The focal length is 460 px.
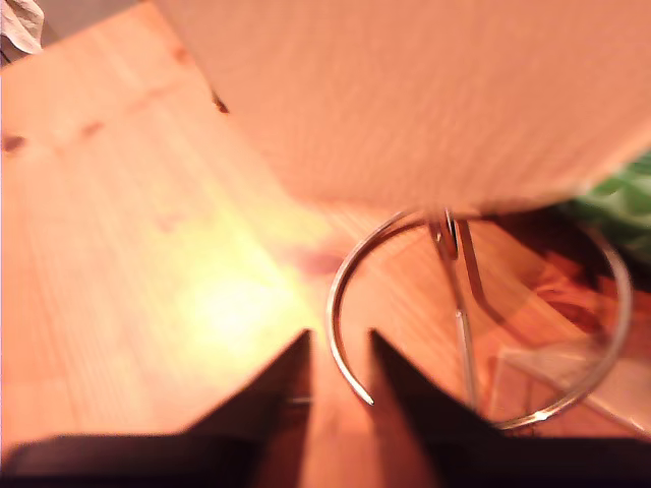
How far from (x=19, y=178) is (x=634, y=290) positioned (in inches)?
17.87

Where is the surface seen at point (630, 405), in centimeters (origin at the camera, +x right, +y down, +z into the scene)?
(11.9, 6.4, 18.5)

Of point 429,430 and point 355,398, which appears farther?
point 355,398

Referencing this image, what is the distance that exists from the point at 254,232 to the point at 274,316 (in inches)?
2.65

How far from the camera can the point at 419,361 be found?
217 millimetres

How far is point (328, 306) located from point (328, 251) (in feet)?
0.12

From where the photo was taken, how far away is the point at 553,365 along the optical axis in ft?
0.66

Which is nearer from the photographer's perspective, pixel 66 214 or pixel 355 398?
pixel 355 398

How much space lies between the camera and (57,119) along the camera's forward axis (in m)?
0.45

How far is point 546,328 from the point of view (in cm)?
21.3

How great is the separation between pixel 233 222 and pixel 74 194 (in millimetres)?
151

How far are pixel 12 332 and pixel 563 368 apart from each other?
0.31 meters

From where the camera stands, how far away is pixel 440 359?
21.5cm

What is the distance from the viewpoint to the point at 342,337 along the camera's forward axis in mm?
234

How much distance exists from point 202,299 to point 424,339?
130 millimetres

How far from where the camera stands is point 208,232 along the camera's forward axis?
1.000ft

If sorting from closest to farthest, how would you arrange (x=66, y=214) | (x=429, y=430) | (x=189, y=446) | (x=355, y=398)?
1. (x=189, y=446)
2. (x=429, y=430)
3. (x=355, y=398)
4. (x=66, y=214)

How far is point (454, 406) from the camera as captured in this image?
0.293 ft

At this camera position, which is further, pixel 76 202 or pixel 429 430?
pixel 76 202

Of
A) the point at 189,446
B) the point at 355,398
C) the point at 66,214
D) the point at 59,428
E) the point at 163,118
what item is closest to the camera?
the point at 189,446

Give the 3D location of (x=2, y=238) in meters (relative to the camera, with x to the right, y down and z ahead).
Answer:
(-0.249, -0.006, 0.348)

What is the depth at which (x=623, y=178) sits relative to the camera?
204mm

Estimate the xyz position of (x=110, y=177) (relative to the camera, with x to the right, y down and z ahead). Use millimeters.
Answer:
(-177, -55, 369)
